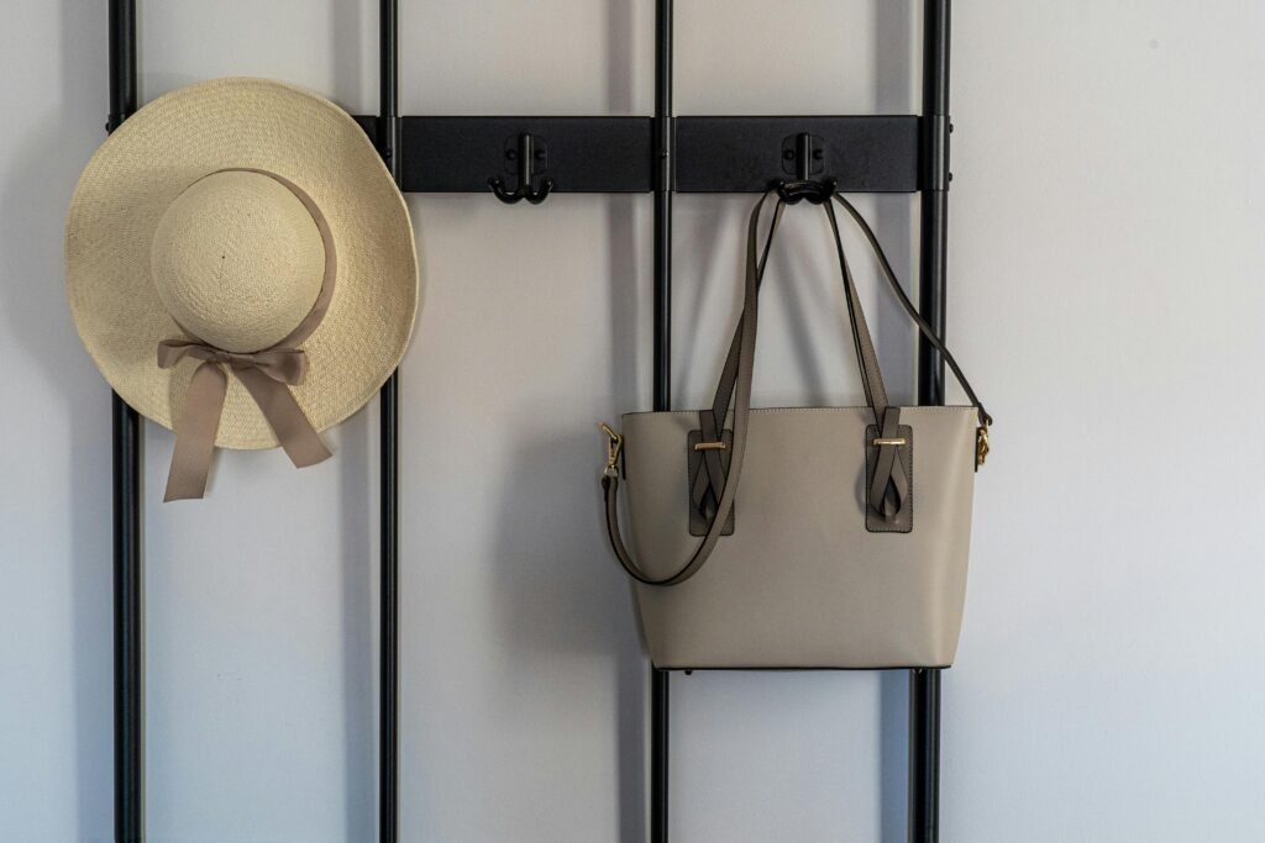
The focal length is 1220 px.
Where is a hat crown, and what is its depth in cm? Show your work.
Position in the image: (239, 261)
Edges: (215, 173), (260, 349)
Size in pixels = √((260 - 215)² + (349 - 173)²) = 182 px
Physical size ≈ 17.3 cm
Depth = focal length · physical size / size in pixels = 1220 · 17.3 / 182 = 116.0 cm
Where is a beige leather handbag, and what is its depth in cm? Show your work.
Position in the image: (799, 511)
Edges: (647, 639), (962, 378)
Size in pixels = √((962 - 647)² + (639 - 378)²) = 409 px
Physical size ≈ 39.3 cm
Depth = focal length · physical size / size in pixels = 1220 · 39.3 / 409 = 117.2 cm
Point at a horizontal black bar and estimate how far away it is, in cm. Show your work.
Position in the image: (634, 153)
Edges: (357, 119), (918, 153)
Size in pixels = √((918 - 357)² + (153 - 119)²) = 562 px
Physical size ≈ 57.9 cm
Depth = focal length · physical size / size in pixels = 1220 · 57.9 / 562 = 125.7 cm
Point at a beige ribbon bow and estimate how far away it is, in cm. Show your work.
Position in the image: (210, 405)
Edges: (176, 436), (306, 372)
Size in pixels = √((306 - 176)² + (436 - 372)²) = 145 px
Physical size ≈ 14.9 cm
Depth = focal length · physical size / size in pixels = 1220 · 14.9 / 145 = 125.4 cm
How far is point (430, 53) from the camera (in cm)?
128.9
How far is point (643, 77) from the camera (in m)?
1.284
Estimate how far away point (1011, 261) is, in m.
1.280
